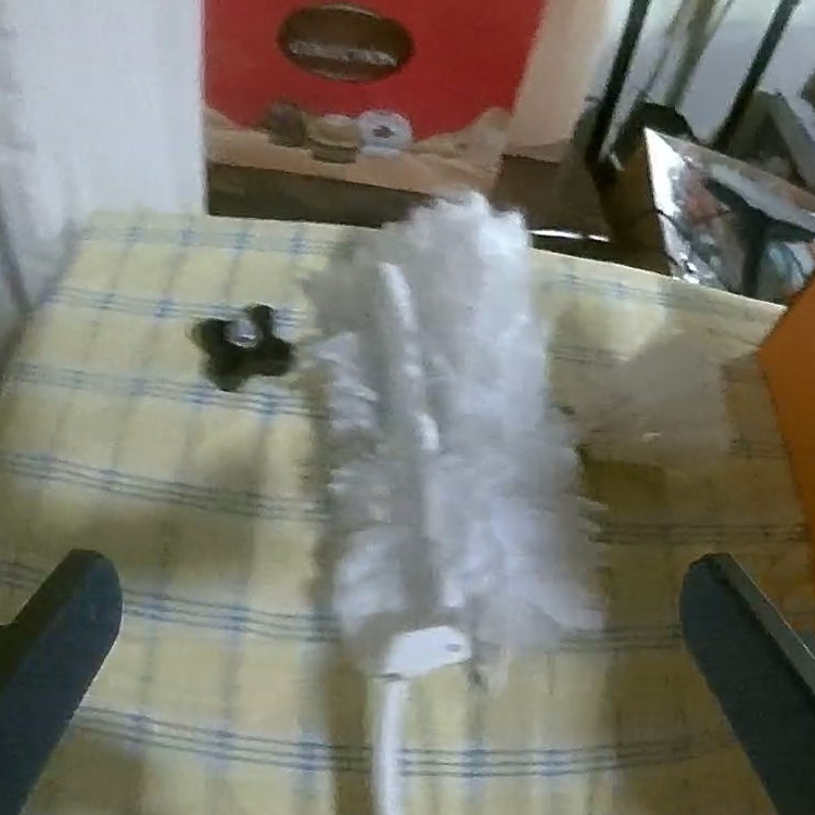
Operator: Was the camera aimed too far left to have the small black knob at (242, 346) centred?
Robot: no
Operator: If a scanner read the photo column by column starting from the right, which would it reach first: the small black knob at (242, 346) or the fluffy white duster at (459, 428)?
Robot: the fluffy white duster
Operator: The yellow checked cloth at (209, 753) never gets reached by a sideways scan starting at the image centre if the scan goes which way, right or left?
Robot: right
